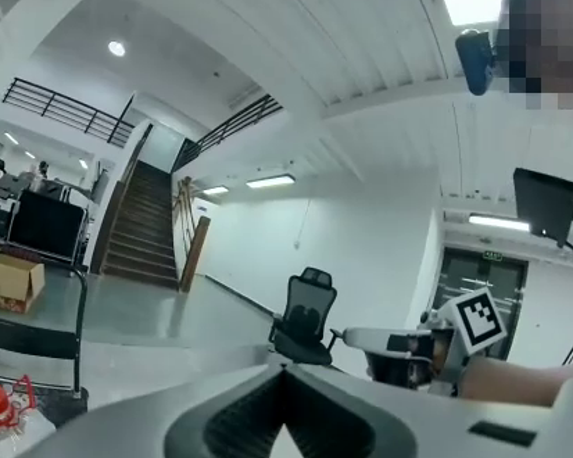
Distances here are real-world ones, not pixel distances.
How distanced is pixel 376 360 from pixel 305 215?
3.35m

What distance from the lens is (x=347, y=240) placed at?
9.291 feet

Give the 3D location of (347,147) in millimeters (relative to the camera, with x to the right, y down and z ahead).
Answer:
(735, -1000, 2476)

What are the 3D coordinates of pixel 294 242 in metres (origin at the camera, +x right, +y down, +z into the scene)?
(0.139, 0.218, 3.493)

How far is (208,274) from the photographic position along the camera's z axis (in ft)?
16.53

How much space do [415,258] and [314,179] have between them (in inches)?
85.43

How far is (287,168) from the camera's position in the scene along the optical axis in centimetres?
374.3

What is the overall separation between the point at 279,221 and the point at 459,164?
293.3 cm

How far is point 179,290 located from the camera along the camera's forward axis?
9.749ft

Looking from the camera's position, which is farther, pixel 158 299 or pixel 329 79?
pixel 158 299

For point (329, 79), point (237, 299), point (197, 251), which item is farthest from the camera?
point (237, 299)

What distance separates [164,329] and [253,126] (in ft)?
9.81

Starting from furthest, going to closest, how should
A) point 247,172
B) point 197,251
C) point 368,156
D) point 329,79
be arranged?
point 247,172 → point 197,251 → point 368,156 → point 329,79

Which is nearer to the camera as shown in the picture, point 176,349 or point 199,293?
point 176,349

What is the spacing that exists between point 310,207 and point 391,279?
180.3cm

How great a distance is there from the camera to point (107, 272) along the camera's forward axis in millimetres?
2348

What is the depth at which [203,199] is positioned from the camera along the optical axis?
541.0 centimetres

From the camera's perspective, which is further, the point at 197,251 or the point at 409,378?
the point at 197,251

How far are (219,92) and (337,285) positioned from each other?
6370 millimetres

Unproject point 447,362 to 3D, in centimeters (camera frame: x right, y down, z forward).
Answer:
(17.8, 13.9, 16.5)

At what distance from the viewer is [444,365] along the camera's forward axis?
6.55 inches

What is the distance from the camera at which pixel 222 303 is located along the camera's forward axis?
3151 millimetres

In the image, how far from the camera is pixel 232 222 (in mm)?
5032
